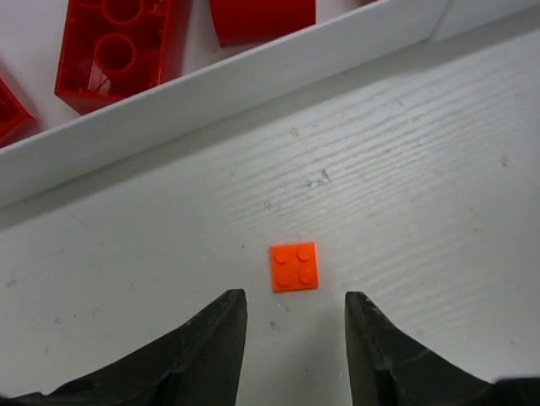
Question: Are the robot's fingers to the right of the white tray at (17,9)?
Answer: Yep

Question: Is it true that advancing the gripper 7 in would make its fingertips undershoot the white tray at (17,9)?
Answer: Nope

